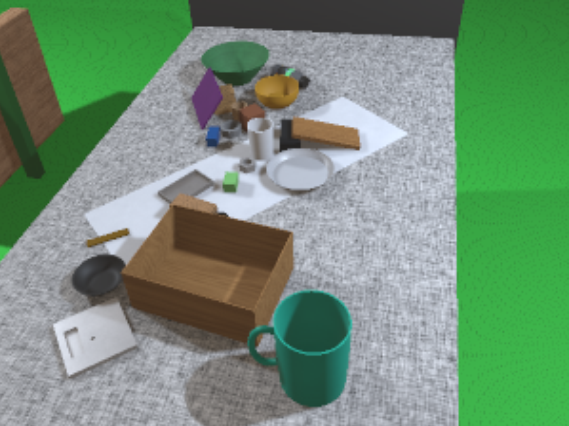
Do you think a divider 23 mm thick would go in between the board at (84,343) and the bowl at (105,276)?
no

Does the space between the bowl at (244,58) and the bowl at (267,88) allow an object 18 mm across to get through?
yes

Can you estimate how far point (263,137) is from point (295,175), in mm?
~104 mm

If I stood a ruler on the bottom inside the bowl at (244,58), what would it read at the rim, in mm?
~63 mm

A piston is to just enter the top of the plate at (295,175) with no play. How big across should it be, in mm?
~135 mm

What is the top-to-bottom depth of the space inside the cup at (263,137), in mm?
~71 mm

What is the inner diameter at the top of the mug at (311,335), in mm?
~94 mm

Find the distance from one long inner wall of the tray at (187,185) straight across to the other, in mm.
~52 mm

